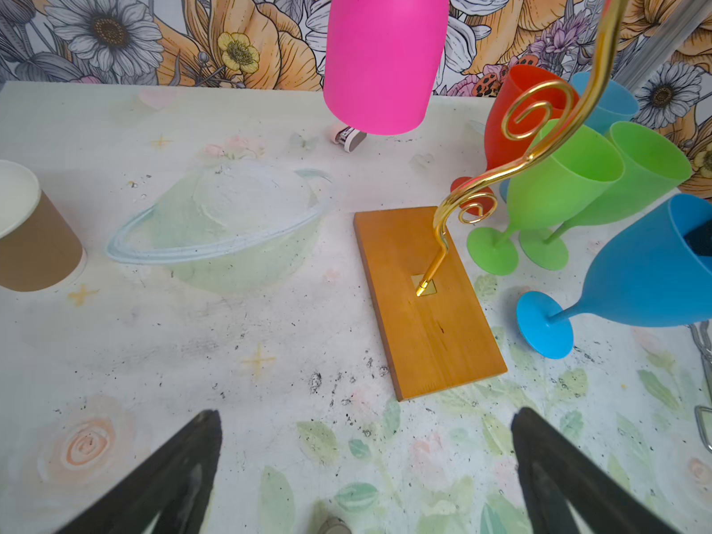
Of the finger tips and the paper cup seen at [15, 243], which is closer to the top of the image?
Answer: The paper cup seen at [15, 243] is nearer the top of the image than the finger tips.
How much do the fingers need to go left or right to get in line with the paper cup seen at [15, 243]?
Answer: Approximately 27.4cm to the left.
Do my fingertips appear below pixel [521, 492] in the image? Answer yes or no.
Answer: No.
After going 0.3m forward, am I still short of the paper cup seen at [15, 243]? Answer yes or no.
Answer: No.
